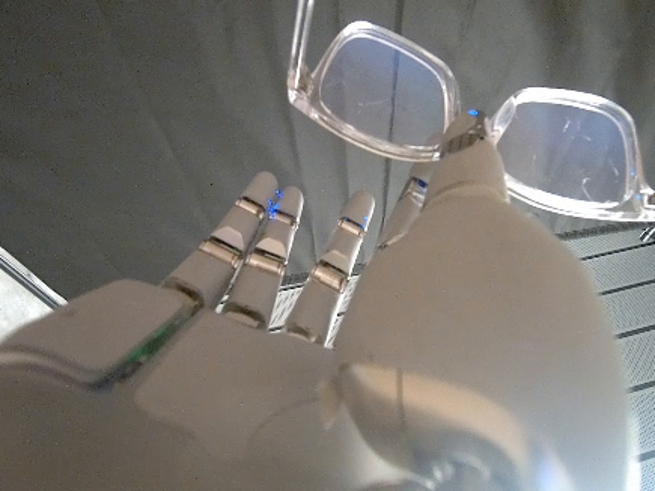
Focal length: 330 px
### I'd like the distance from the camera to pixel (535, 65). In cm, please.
56.6 cm from the camera.

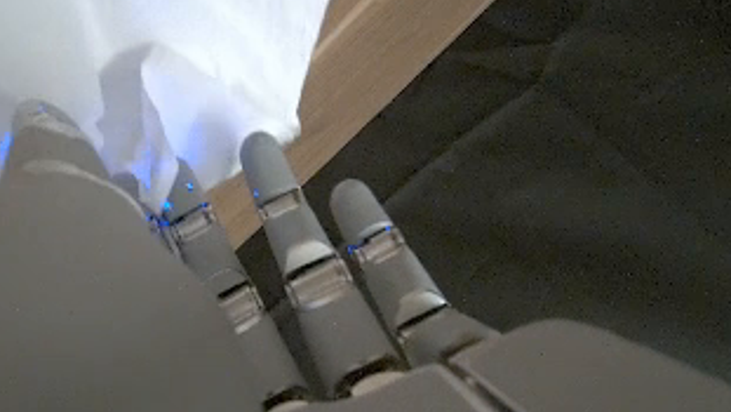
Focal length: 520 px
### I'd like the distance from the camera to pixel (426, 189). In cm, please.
51.9 cm from the camera.

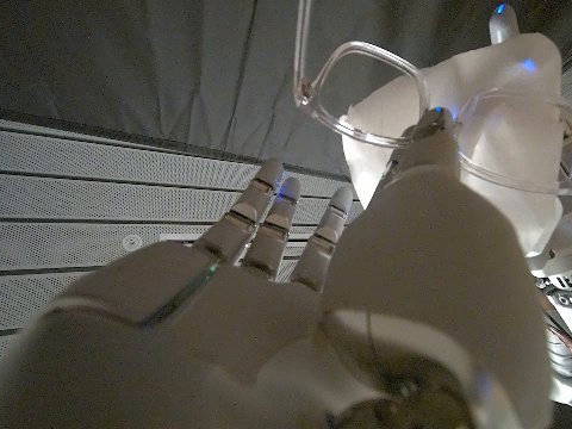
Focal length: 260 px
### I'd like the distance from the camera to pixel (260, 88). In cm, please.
63.6 cm from the camera.

